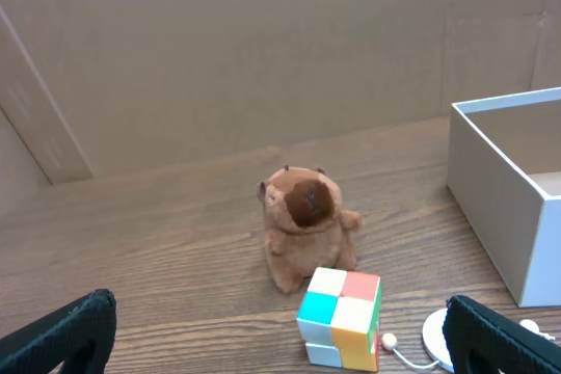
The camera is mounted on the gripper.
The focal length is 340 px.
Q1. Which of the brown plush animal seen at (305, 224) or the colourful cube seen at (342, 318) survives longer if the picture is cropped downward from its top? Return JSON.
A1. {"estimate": "the colourful cube"}

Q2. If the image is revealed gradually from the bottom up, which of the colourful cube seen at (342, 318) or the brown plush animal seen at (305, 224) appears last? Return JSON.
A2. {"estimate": "the brown plush animal"}

